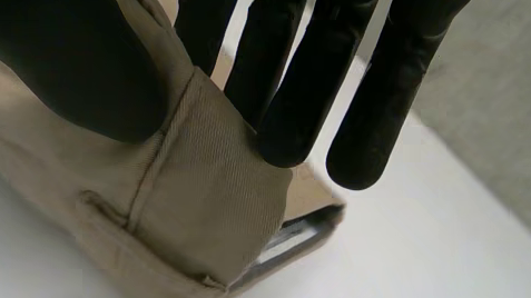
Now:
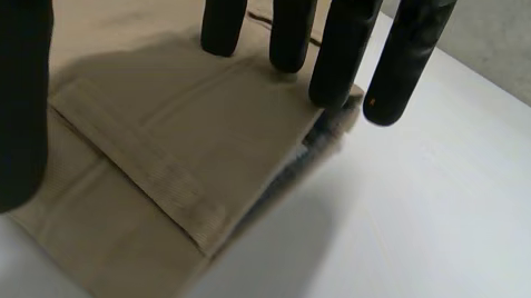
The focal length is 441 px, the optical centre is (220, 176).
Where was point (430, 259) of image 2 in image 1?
out of view
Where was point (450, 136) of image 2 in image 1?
[424, 241]
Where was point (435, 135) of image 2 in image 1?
[412, 239]
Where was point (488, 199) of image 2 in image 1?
[430, 291]
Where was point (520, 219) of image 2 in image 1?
out of view
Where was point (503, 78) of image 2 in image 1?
[505, 196]
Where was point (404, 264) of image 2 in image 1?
out of view
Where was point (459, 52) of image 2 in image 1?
[474, 167]
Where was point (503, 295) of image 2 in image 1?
out of view
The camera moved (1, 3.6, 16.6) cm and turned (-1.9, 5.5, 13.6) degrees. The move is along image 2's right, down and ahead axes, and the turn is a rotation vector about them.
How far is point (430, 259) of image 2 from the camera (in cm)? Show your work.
Match in image 1: out of view, so can't triangulate
Depth by eye: about 20.0 cm
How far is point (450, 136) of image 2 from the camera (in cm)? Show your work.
Match in image 1: (424, 241)
Lens distortion: small
With the camera's turn undone = (424, 241) rotated by (1.9, -5.5, -13.6) degrees = (382, 181)
Parallax in x = 382 - 450 = -68 px
Pixels from centre = 382 - 220 = 162 px
Depth = (focal length * move right - pixels from centre * move ahead) / parallax = (441 * 1 - 162 * 16.6) / (-68) = (441 - 2689.2) / (-68) = -2248.2 / (-68) = 33.1 cm
